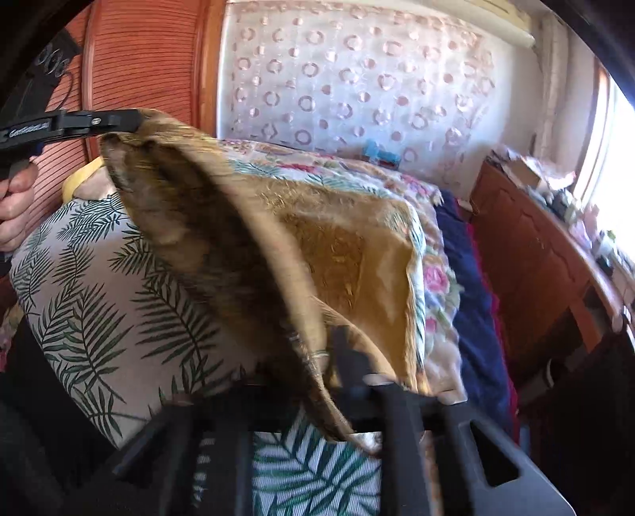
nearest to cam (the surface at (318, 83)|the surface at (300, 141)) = The surface at (318, 83).
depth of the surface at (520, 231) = 1.02 m.
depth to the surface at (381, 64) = 1.31 m.
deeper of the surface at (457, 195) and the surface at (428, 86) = The surface at (457, 195).
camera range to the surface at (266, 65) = 1.49 m.
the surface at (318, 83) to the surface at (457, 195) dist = 1.46 m.
